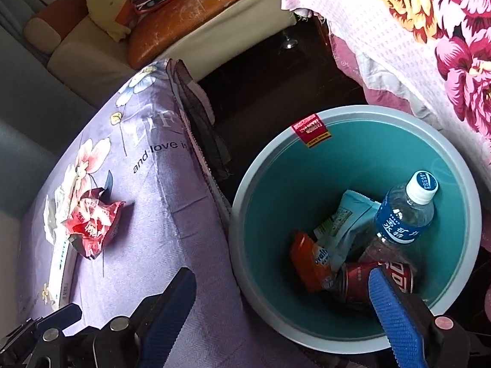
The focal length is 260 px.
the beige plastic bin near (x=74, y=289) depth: Beige plastic bin not found
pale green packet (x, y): (x=341, y=226)
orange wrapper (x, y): (x=309, y=264)
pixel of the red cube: Not in this picture
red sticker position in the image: (x=311, y=130)
